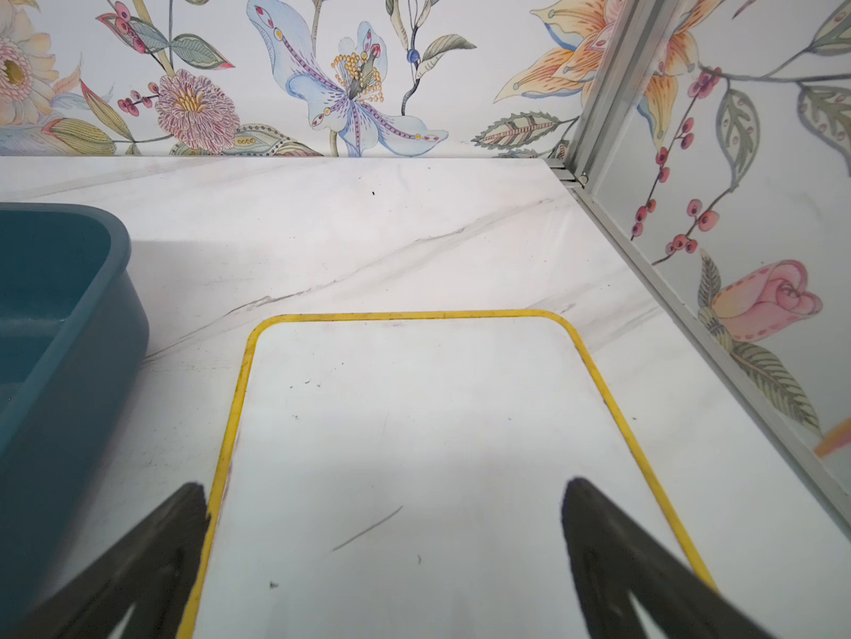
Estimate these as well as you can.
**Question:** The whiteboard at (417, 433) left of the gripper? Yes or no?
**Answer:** no

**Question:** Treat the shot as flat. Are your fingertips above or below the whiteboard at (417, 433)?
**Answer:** below

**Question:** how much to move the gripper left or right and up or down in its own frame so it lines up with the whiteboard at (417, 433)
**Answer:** right: 19 millimeters, down: 57 millimeters

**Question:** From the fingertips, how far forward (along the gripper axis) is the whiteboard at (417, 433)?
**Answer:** 85 millimeters

